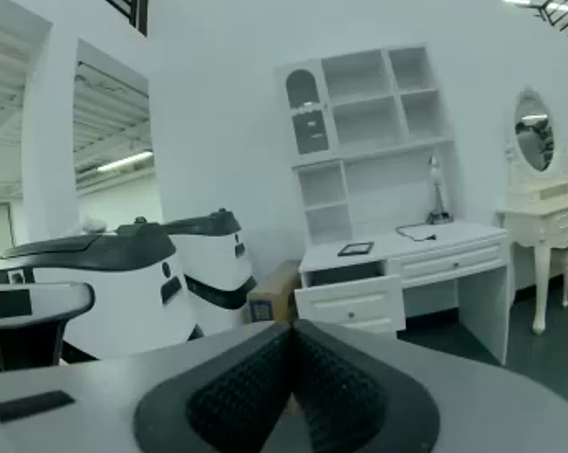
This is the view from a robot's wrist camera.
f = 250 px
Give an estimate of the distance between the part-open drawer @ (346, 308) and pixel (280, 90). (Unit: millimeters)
Close to 1252 millimeters.
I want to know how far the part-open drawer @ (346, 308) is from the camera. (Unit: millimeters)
879 millimeters or so.
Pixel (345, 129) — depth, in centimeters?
Approximately 155.7 centimeters.
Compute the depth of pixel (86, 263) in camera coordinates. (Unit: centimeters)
Around 55.1 centimeters.
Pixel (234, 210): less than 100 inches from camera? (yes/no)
Yes.
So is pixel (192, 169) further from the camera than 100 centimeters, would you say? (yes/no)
Yes.
